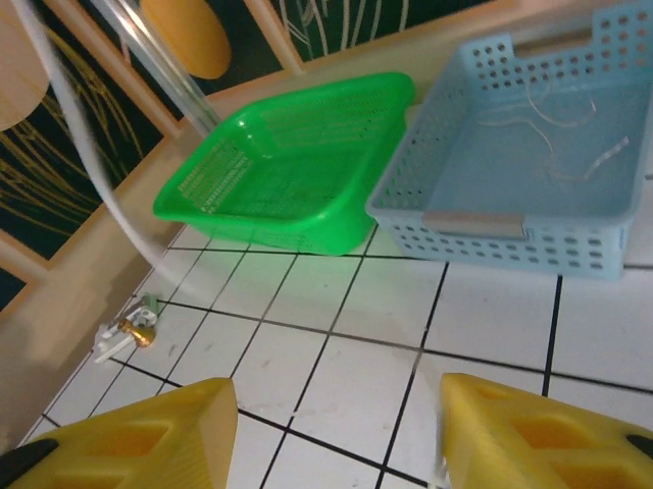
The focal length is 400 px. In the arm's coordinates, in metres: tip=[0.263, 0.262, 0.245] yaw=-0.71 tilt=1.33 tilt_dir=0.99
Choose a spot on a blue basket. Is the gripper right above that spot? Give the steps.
Blue basket: pixel (472, 191)
Spot straight below the gripper: below the image
Gap right in the image ≈ 0.066 m
Gap up in the image ≈ 0.324 m
Image right, in the arm's axes = (cos(yaw), sin(yaw)) = (cos(-0.71), sin(-0.71)) = (0.758, -0.652)
Image up, in the arm's axes = (-sin(yaw), cos(yaw)) = (0.652, 0.758)
Move = gap right × image right + gap up × image up = 0.066 × (0.758, -0.652) + 0.324 × (0.652, 0.758) = (0.261, 0.203) m
New position = tip + move = (0.263, 0.262) + (0.261, 0.203) = (0.524, 0.465) m
Distance to move = √(0.261² + 0.203²) = 0.331 m
Lined up (within 0.02 m)? 0.331 ≥ 0.02, so no
